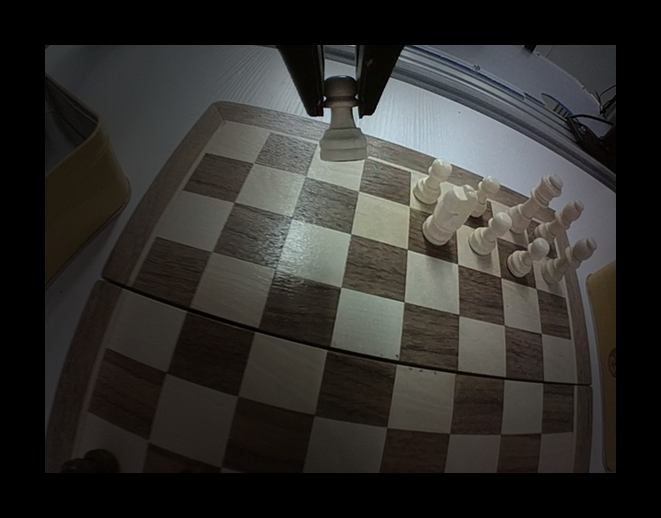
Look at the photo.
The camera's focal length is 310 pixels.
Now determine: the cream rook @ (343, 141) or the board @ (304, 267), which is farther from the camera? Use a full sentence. Comparing the board @ (304, 267) and the cream rook @ (343, 141), the more distant object is the board.
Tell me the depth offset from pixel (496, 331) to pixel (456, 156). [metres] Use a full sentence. From the viewpoint, pixel (456, 156) is farther than pixel (496, 331) by approximately 0.104 m.
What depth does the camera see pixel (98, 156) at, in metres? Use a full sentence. Along the camera's viewing axis, pixel (98, 156) is 0.121 m out.
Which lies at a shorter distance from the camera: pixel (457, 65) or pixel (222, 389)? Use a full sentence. Depth-wise, of pixel (457, 65) and pixel (222, 389), the nearer is pixel (222, 389).
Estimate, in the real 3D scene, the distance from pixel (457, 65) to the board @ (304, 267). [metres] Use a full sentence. From pixel (457, 65) to the board @ (304, 267) it is 0.380 m.
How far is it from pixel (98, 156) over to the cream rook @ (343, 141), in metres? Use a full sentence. The distance of pixel (98, 156) from the cream rook @ (343, 141) is about 0.132 m.
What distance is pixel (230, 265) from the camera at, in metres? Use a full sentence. Pixel (230, 265) lies at roughly 0.132 m from the camera.
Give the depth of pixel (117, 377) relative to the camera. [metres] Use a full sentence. Pixel (117, 377) is at a depth of 0.097 m.
